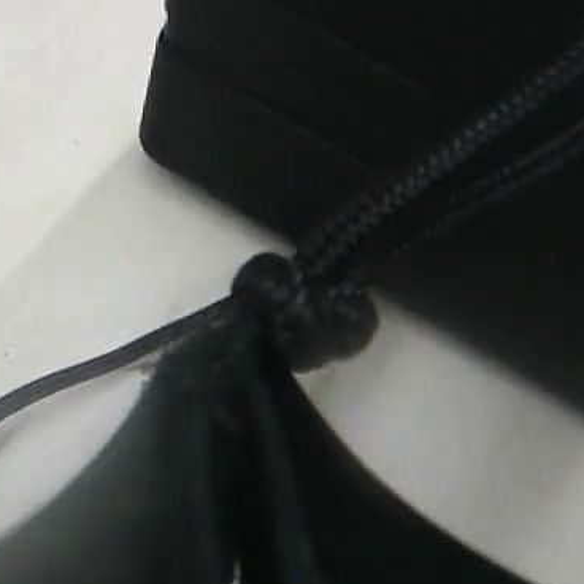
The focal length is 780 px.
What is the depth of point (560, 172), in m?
0.214
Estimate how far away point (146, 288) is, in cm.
29.7
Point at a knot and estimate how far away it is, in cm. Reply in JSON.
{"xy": [319, 324], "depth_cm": 12.2}
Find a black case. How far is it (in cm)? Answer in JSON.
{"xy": [340, 30], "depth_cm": 21.2}
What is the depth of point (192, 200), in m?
0.315
